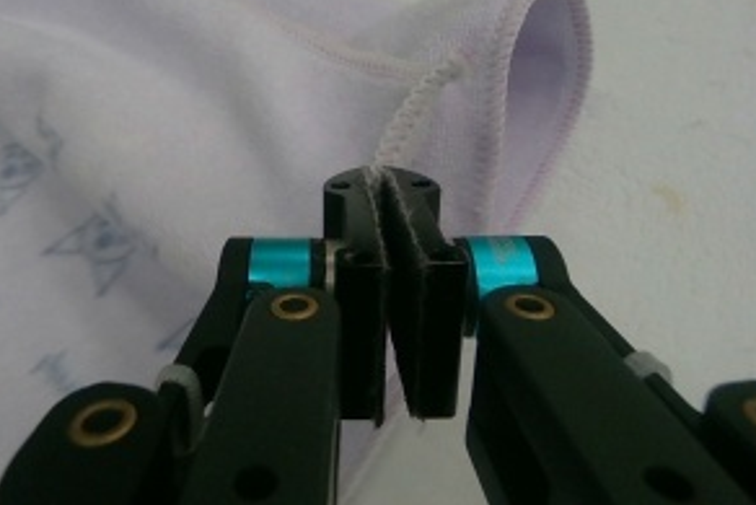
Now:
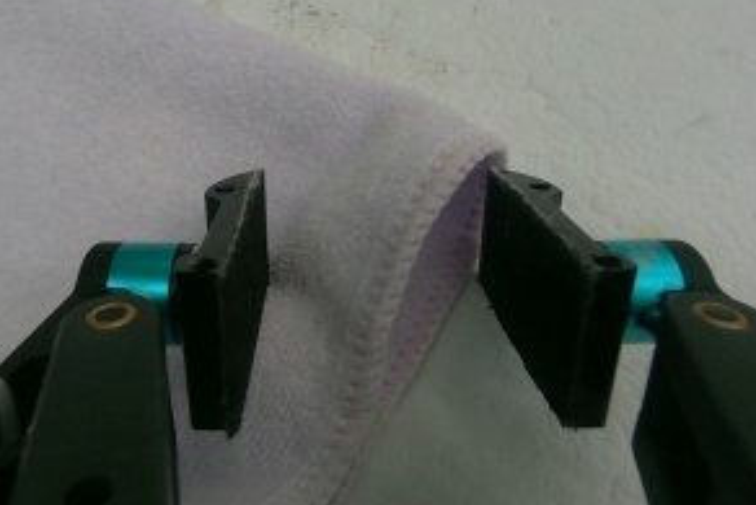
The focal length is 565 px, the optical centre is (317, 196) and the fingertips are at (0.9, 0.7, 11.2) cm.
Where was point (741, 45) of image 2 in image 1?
[725, 79]
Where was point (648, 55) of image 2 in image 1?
[658, 85]
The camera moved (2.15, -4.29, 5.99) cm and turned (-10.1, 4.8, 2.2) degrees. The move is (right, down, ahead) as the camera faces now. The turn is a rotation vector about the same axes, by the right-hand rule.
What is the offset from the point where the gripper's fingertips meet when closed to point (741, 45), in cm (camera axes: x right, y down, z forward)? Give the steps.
Same point in image 1: (725, 79)
Lens distortion: small
Corrected for the turn = (725, 79) rotated by (10.1, -4.8, -2.2) degrees = (670, -35)
Shift in y = -35 − 45 = -80 px
Pixels from centre = -35 − 196 = -231 px
Depth = (focal length × move down − pixels from centre × move ahead) / shift = (565 × (-4.29) − (-231) × 5.99) / (-80) = (-2423.85 − (-1383.69)) / (-80) = -1040.16 / (-80) = 13.0 cm
Right of the camera = (x − centre x) × depth / focal length = (741 − 317) × 13.0 / 565 = 9.8 cm
Down from the camera = (y − centre y) × depth / focal length = (45 − 196) × 13.0 / 565 = -3.5 cm
Offset = (right, down, depth) − fingertips = (9.8, -3.5, 13.0) − (0.9, 0.7, 11.2) = (8.9, -4.2, 1.8) cm
Between the fingers? no
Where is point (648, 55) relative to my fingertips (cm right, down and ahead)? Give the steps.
Same point in image 1: (658, 85)
Lens distortion: small
Corrected for the turn = (658, 85) rotated by (10.1, -4.8, -2.2) degrees = (606, -28)
Shift in y = -28 − 55 = -83 px
Pixels from centre = -28 − 196 = -224 px
Depth = (focal length × move down − pixels from centre × move ahead) / shift = (565 × (-4.29) − (-224) × 5.99) / (-83) = (-2423.85 − (-1341.76)) / (-83) = -1082.09 / (-83) = 13.0 cm
Right of the camera = (x − centre x) × depth / focal length = (648 − 317) × 13.0 / 565 = 7.6 cm
Down from the camera = (y − centre y) × depth / focal length = (55 − 196) × 13.0 / 565 = -3.2 cm
Offset = (right, down, depth) − fingertips = (7.6, -3.2, 13.0) − (0.9, 0.7, 11.2) = (6.7, -3.9, 1.8) cm
Between the fingers? no
